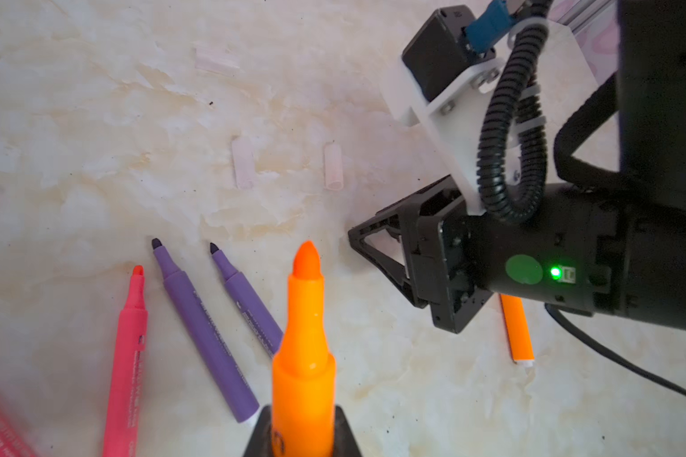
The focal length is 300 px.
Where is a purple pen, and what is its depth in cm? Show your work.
Location: (199, 323)
Edge pixels: (152, 240), (250, 416)
Apparent span = √((250 - 152)² + (416 - 240)²) = 201 px
Real span ≈ 11.8 cm
Distance = focal length × real span / apparent span = 300 × 11.8 / 201 = 17.6 cm
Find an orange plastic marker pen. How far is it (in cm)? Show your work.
Location: (300, 381)
Edge pixels: (272, 380), (334, 381)
Apparent span = √((334 - 272)² + (381 - 380)²) = 62 px
Real span ≈ 1.4 cm
Distance = focal length × real span / apparent span = 300 × 1.4 / 62 = 6.8 cm
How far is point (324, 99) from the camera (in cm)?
29.3
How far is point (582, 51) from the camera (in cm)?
59.9
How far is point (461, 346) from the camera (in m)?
0.265
